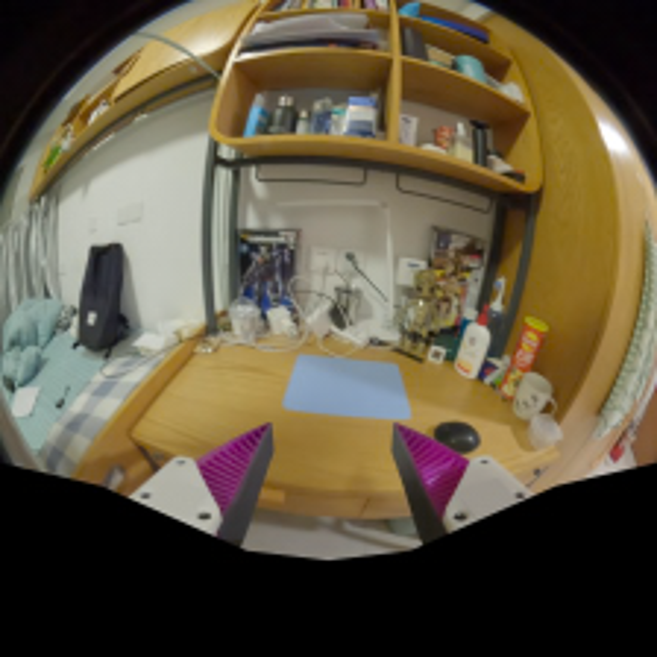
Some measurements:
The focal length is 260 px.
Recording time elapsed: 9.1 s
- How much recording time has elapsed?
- 9.1 seconds
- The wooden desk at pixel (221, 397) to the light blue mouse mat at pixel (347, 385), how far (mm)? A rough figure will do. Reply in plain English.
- It's about 283 mm.
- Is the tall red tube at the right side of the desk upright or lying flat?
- The red tube is standing upright.
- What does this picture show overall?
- It shows a wide-angle view of a wooden desk with shelves above it, a bed off to the left, and two gripper fingers in the foreground.
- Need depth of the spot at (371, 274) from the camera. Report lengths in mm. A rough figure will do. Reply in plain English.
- 830 mm or so.
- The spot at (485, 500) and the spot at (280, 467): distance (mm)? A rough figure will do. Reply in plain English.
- Somewhere around 370 mm.
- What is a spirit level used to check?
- It checks whether a surface is perfectly horizontal or vertical.
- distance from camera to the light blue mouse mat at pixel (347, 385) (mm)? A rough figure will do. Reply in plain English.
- I'd estimate 576 mm.
